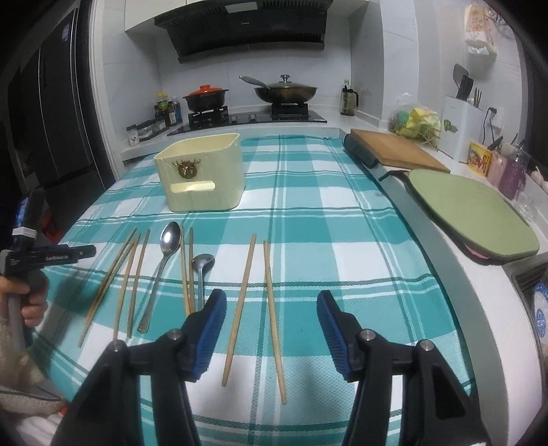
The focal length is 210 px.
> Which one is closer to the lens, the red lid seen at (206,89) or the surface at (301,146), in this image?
The surface at (301,146) is the nearer one.
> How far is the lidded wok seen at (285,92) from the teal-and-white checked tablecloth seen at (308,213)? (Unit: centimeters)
I'd say 73.5 cm.
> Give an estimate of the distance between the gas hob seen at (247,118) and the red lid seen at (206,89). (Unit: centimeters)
Around 28.8 cm, point to point.
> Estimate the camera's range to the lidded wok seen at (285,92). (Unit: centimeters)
78.9 cm or so.
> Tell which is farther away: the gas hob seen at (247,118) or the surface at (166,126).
The surface at (166,126) is deeper.
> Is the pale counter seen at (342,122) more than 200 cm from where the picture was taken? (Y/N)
N
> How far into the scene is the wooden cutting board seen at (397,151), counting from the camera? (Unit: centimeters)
It's about 44.3 cm away.
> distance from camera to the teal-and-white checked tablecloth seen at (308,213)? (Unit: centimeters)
Estimated at 38.0 cm.
